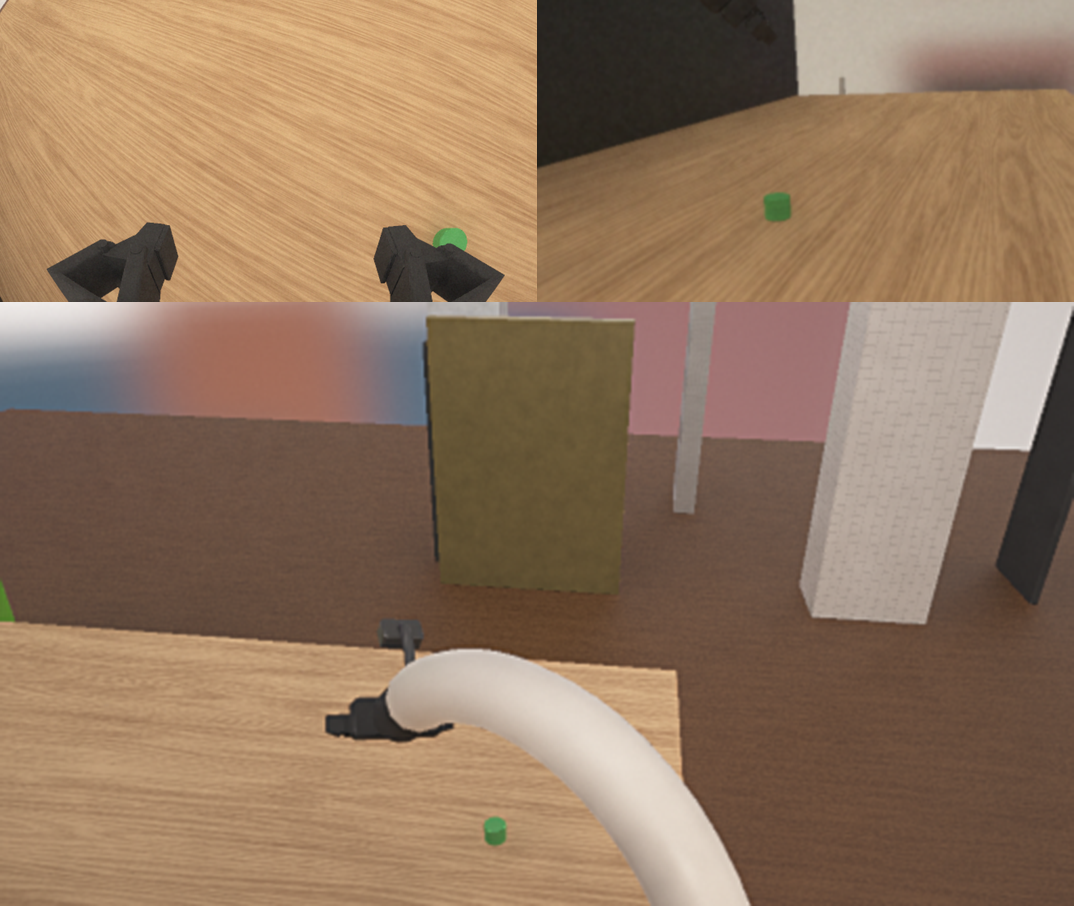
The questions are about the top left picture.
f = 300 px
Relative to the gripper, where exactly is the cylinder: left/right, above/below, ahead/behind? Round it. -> Travel 18 cm right, 12 cm down and 11 cm forward.
